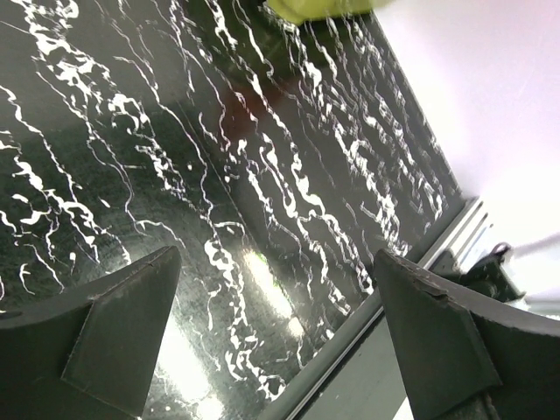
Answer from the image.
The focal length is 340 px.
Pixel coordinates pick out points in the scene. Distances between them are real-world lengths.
the point at (x=24, y=283) / the point at (x=201, y=42) distance: 13.7 in.
range the point at (x=305, y=374) to the point at (x=376, y=43): 24.6 in.
the point at (x=185, y=360) range from camera: 14.0 in.
farther object (the point at (x=201, y=42) | the point at (x=24, y=283)): The point at (x=201, y=42).
the point at (x=376, y=43) vs the point at (x=44, y=312) farther: The point at (x=376, y=43).
